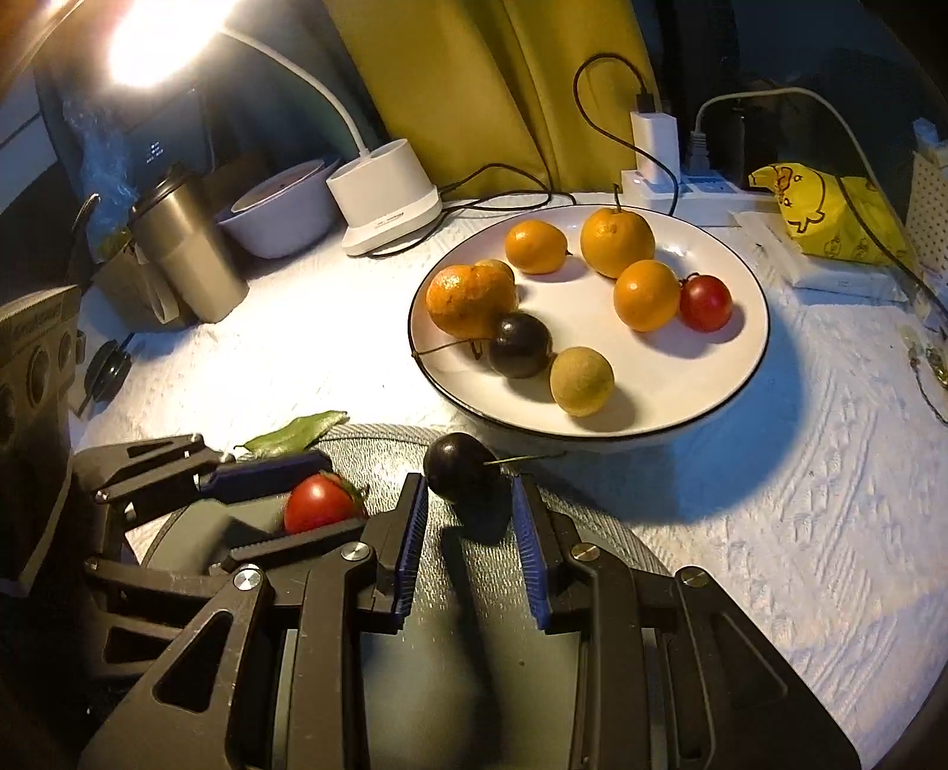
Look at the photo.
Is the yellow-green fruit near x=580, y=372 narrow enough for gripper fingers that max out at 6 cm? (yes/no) yes
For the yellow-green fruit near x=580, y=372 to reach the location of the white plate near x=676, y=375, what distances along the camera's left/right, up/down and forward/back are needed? right by 4.9 cm; down by 0.0 cm; forward by 1.1 cm
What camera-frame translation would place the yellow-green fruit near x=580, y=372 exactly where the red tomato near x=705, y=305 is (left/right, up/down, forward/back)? right by 6.7 cm; up by 3.2 cm; forward by 0.8 cm
